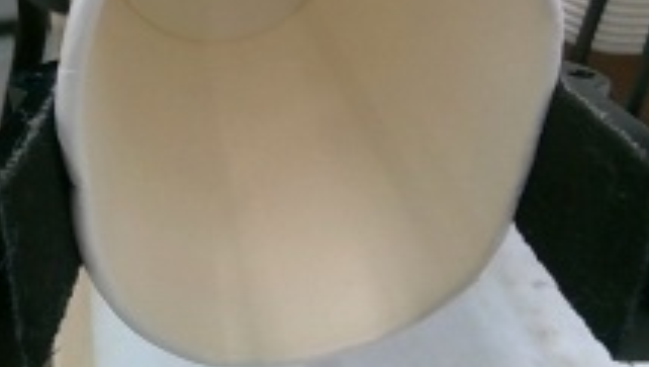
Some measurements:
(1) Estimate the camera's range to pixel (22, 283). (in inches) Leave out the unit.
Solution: 2.9
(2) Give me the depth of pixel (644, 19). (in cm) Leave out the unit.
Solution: 29.1
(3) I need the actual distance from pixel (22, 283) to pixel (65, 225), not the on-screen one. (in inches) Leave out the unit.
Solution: 0.5
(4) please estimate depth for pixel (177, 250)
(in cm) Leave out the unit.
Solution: 10.3
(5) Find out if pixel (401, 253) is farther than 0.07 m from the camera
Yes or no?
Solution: yes
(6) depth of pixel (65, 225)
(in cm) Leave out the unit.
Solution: 8.5
